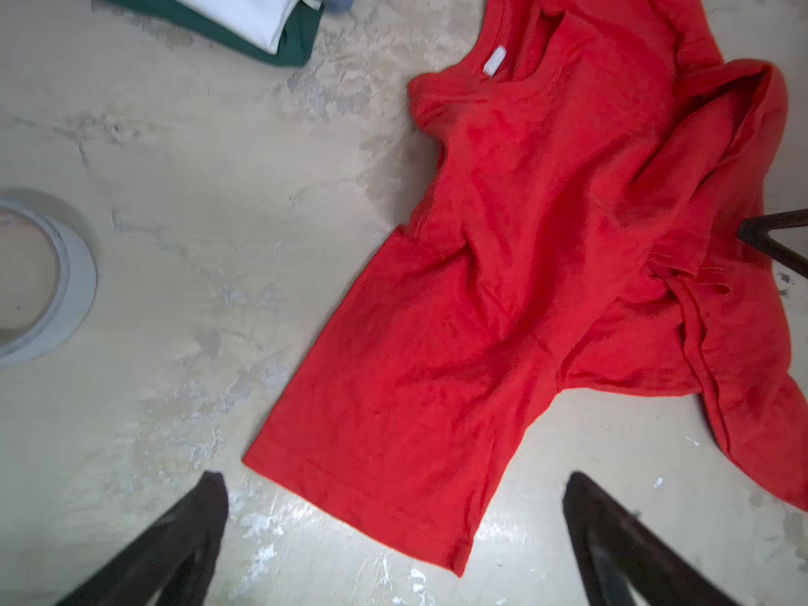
Input: How far left or right should I steer the arm to line up with the cloth at 566,270?
Output: Right 140 millimetres
Input: What distance along the pointing axis separates the jaws from the cloth at 566,270?
Output: 185 millimetres
